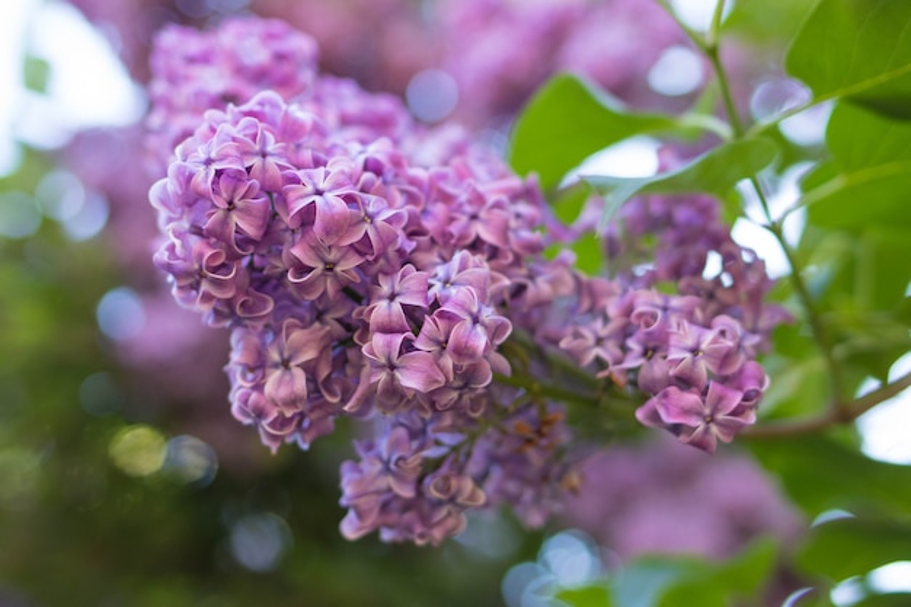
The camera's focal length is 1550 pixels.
1. What distance separates the green leaf @ [691, 175] from the camera?
278 mm
2. camera to the individual lilac floret @ [699, 414] distance pls
254 mm
3. Which is at a greater distance from the camera, the surface at [868, 294] or the green stem @ [547, 390]?
the surface at [868, 294]
4. What's the depth of the surface at [204, 251] in this frame?
250 mm
5. how far away is the surface at [495, 402] from the camera in this shot
271 mm
6. Say how far the individual lilac floret @ [699, 414] is from the green leaf @ [691, 175].
48 mm
7. Is the surface at [817, 51] less than 700 mm out from the lens?
yes
